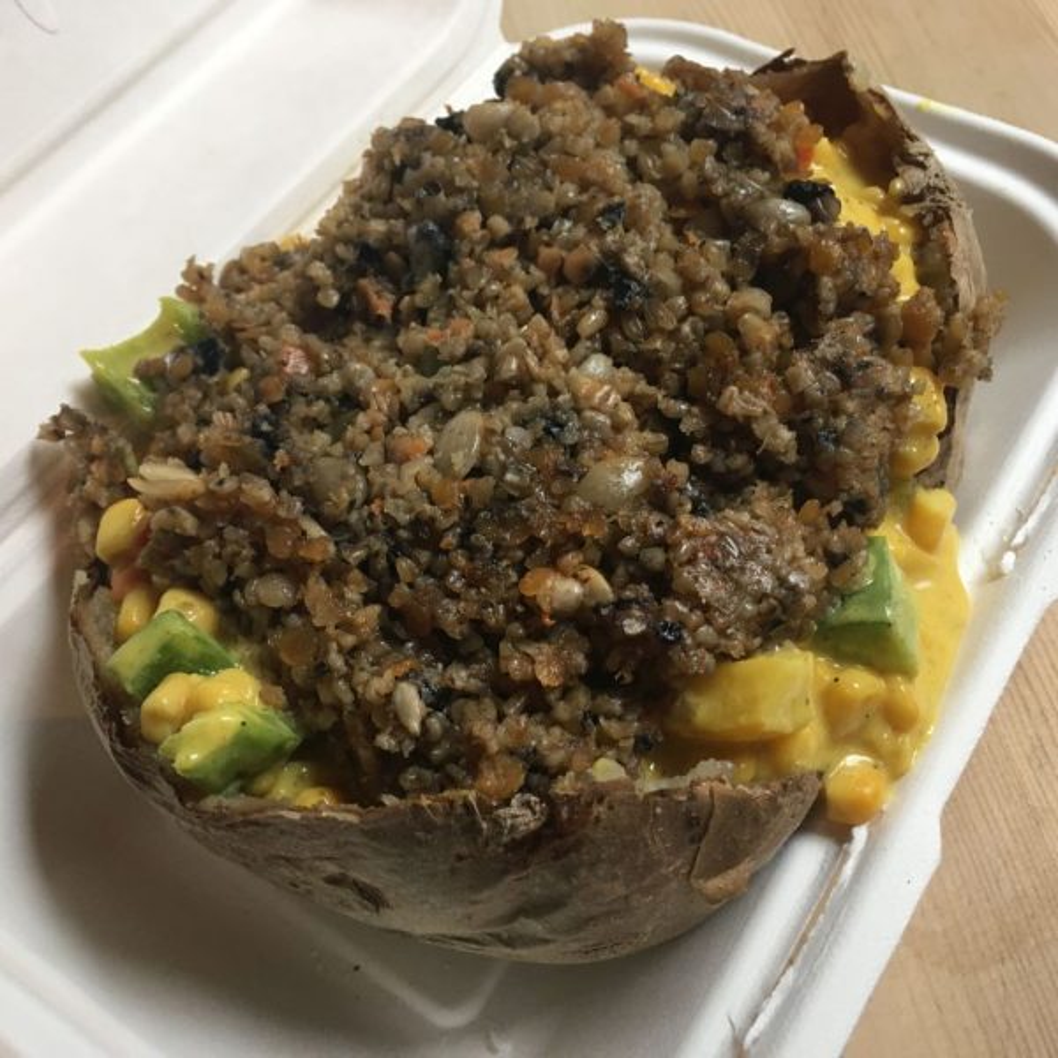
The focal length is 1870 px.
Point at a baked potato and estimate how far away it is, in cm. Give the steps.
Location: (505, 792)
Opposite edges: (286, 884), (829, 59)
Span in the image = sqrt((829 - 286)**2 + (884 - 59)**2) = 988 px
Real span ~ 13.4 cm
Depth = focal length * real span / span in the image = 1870 * 13.4 / 988 = 25.4 cm
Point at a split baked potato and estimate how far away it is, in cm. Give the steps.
Location: (603, 817)
Opposite edges: (378, 923), (928, 147)
Span in the image = sqrt((928 - 378)**2 + (923 - 147)**2) = 951 px
Real span ~ 12.4 cm
Depth = focal length * real span / span in the image = 1870 * 12.4 / 951 = 24.4 cm
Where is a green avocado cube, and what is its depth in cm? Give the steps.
Location: (875, 619)
Opposite edges: (868, 667), (884, 538)
Span in the image = sqrt((884 - 868)**2 + (667 - 538)**2) = 130 px
Real span ~ 1.8 cm
Depth = focal length * real span / span in the image = 1870 * 1.8 / 130 = 25.9 cm
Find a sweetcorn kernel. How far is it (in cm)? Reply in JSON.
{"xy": [856, 790], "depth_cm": 25.5}
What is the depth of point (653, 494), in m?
0.249
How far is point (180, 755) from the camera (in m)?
0.240
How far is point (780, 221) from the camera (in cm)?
26.5
